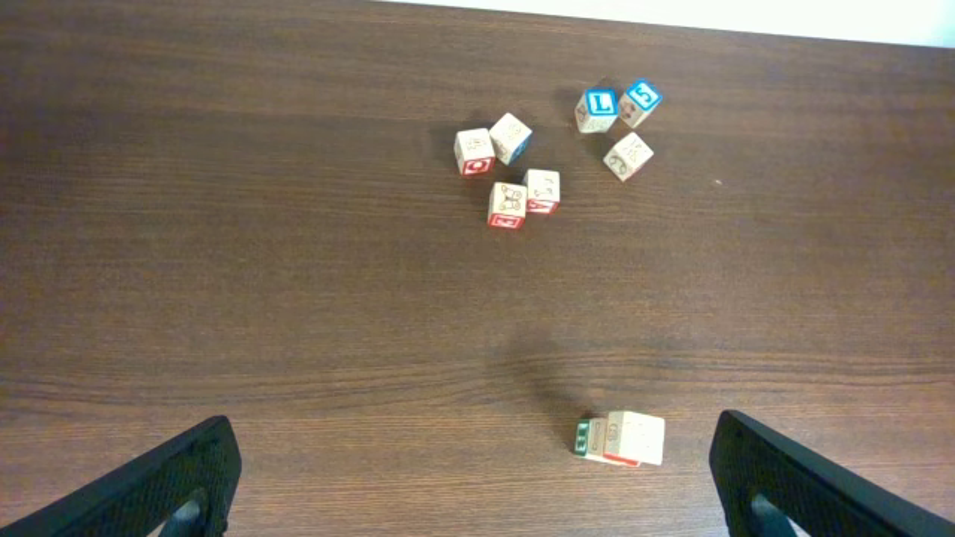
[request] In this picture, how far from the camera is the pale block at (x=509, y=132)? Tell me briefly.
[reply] Depth: 45.6 centimetres.
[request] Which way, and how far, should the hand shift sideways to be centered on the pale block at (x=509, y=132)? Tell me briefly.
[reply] 2.8 centimetres right, more or less.
